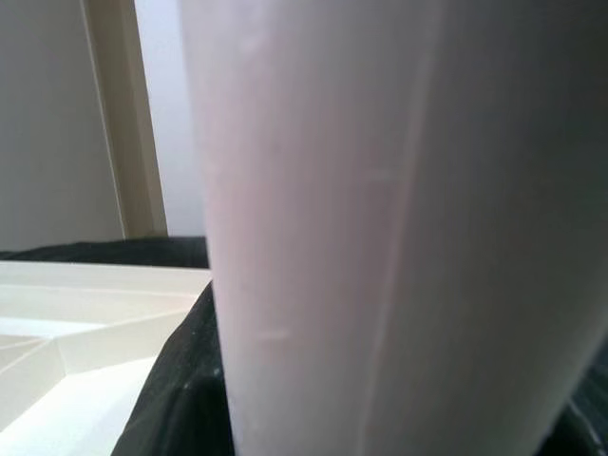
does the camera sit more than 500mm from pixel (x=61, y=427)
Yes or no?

no

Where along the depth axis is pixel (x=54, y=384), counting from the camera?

The camera is 230mm from pixel (x=54, y=384).

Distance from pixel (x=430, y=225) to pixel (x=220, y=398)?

Just about 42mm.

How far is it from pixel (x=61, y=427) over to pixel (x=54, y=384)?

About 37mm, straight-line.

